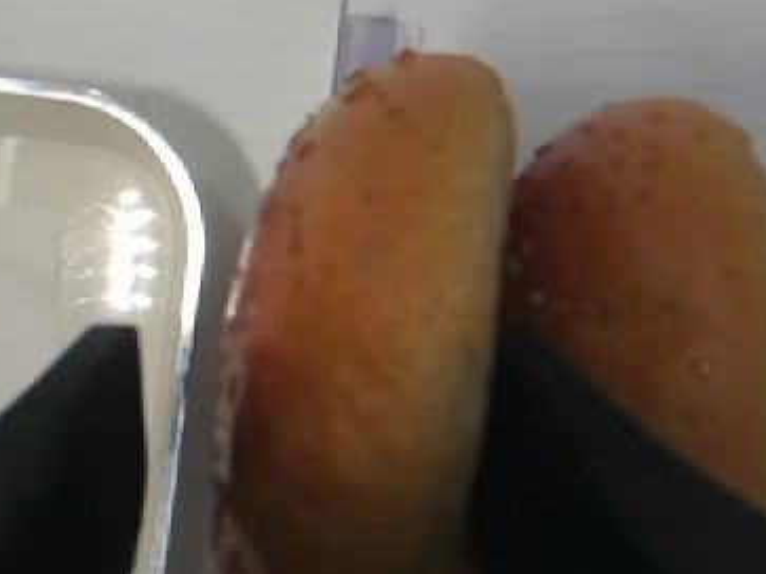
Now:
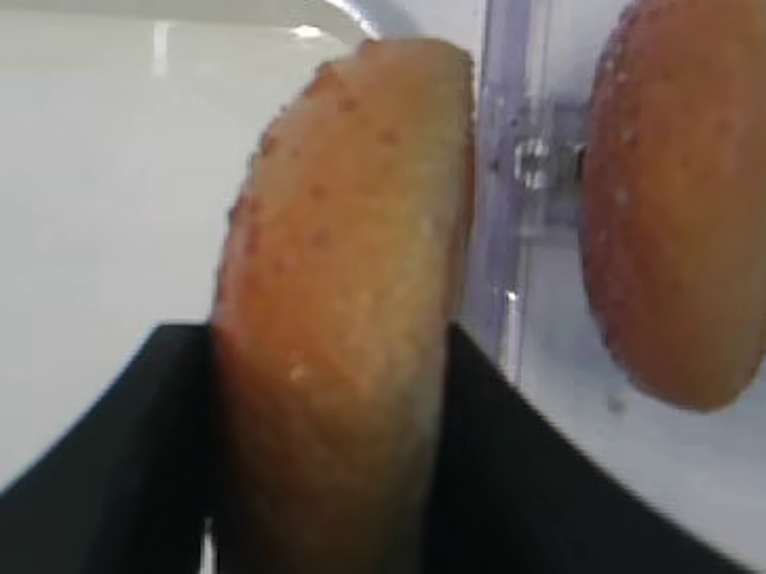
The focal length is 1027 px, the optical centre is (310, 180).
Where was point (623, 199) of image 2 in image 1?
hidden
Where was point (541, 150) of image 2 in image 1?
hidden
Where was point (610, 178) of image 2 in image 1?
hidden
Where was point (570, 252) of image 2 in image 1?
hidden
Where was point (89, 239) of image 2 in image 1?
out of view
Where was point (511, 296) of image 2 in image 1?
hidden
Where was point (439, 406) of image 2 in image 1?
on the gripper
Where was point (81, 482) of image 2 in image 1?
on the gripper
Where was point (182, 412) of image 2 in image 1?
on the gripper
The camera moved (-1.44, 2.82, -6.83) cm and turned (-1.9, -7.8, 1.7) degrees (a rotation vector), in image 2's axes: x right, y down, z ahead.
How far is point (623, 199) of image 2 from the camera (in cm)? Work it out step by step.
Match in image 1: hidden, so can't triangulate
Depth ≈ 18.5 cm
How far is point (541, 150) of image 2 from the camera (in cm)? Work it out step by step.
Match in image 1: hidden, so can't triangulate
Depth ≈ 26.6 cm
